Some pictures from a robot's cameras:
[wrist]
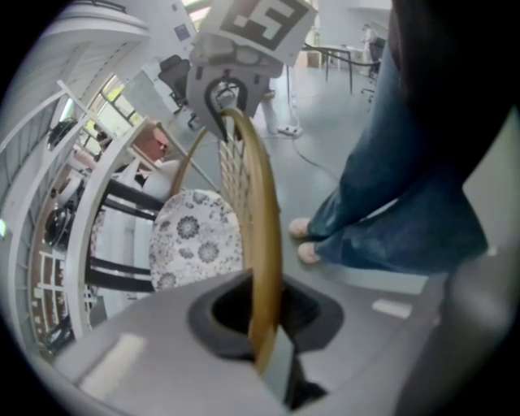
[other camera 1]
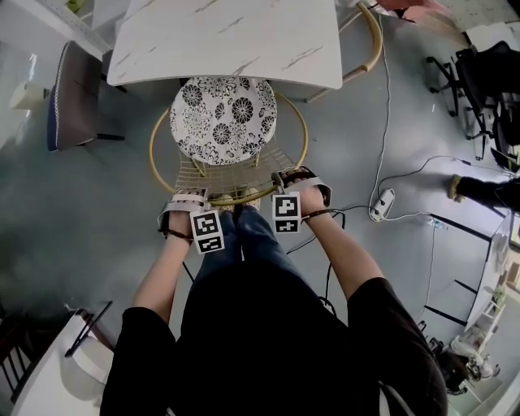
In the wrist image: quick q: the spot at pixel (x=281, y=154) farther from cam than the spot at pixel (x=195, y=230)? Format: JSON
{"result": true}
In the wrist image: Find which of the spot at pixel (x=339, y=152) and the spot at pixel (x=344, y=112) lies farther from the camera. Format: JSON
{"result": "spot at pixel (x=344, y=112)"}
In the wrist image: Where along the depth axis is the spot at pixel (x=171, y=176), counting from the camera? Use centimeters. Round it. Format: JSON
{"result_cm": 59}
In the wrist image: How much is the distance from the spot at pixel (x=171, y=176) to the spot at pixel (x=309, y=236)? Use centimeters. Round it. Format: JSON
{"result_cm": 93}
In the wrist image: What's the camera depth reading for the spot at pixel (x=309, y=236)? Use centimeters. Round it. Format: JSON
{"result_cm": 78}
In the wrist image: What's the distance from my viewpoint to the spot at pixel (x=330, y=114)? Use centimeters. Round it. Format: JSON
{"result_cm": 100}
